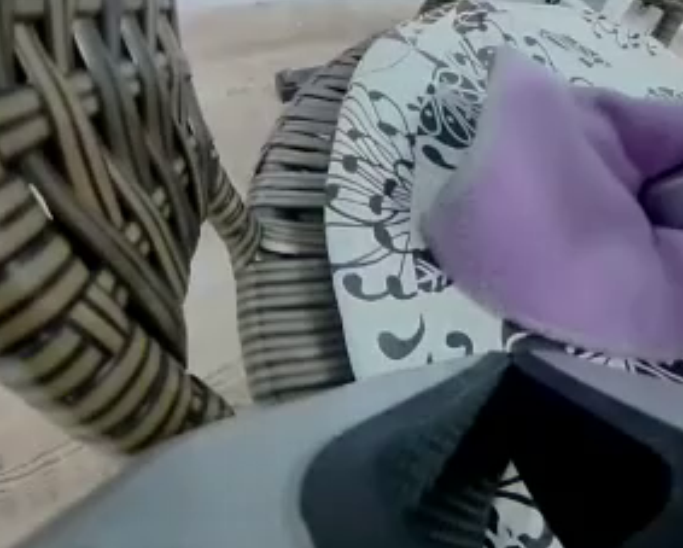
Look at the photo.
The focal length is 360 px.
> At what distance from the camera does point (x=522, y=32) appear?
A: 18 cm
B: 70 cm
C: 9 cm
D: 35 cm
A
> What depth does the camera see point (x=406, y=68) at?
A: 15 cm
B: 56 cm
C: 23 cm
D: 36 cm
A
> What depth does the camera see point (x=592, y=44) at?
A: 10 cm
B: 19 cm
B
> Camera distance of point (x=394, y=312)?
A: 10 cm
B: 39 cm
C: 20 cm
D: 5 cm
A
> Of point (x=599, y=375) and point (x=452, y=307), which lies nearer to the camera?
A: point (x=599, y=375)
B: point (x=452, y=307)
A
